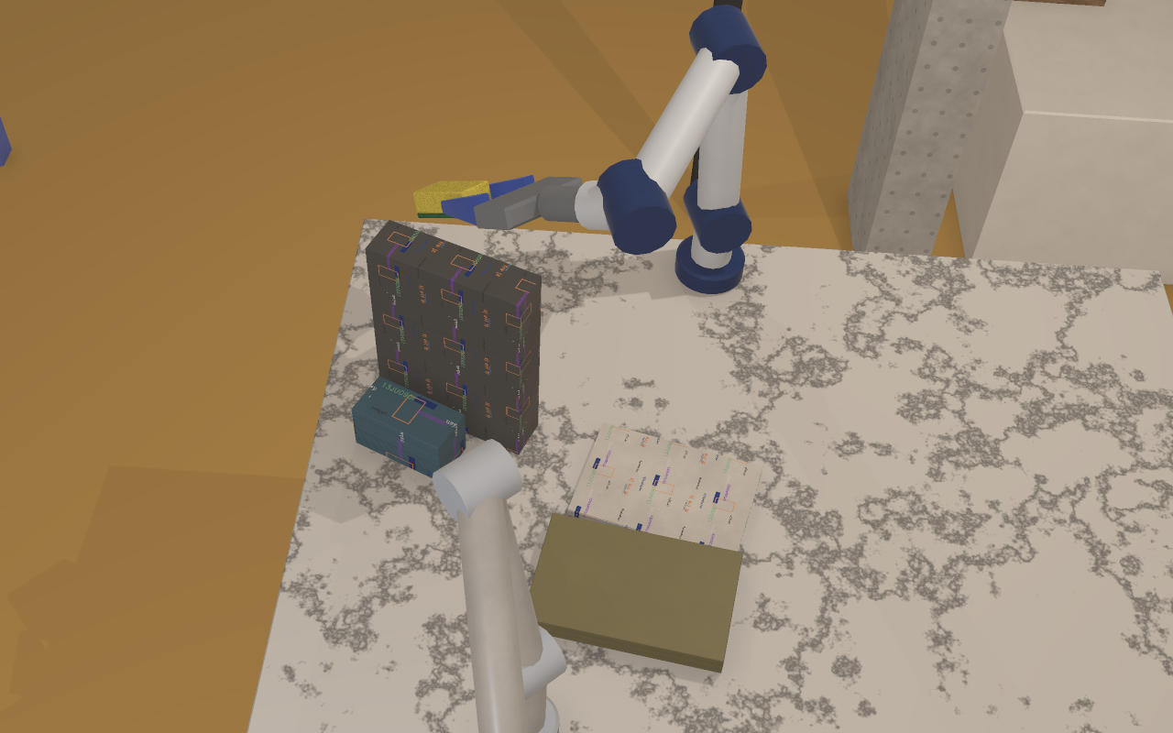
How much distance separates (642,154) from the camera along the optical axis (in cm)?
162.1

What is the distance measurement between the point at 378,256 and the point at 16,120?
1940 mm

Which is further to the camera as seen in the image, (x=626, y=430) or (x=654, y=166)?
(x=626, y=430)

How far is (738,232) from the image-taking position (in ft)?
6.29

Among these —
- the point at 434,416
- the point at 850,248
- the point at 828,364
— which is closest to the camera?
the point at 434,416

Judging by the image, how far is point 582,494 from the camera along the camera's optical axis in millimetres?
1745

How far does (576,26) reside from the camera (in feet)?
11.54

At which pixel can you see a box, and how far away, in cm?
(409, 427), 172.7 cm

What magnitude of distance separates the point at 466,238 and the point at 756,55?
56.2 cm

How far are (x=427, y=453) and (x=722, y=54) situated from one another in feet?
2.00

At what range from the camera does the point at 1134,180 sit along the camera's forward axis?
2.77 meters

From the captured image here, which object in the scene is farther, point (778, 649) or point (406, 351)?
point (406, 351)

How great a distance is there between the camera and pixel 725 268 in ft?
6.51

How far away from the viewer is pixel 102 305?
282.7cm

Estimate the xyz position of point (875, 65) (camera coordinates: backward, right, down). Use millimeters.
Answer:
(-3461, 722, -752)

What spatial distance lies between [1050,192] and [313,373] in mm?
1526

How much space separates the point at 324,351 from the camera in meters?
2.77

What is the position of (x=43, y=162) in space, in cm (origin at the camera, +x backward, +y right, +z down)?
(-310.1, -121.5, -45.6)
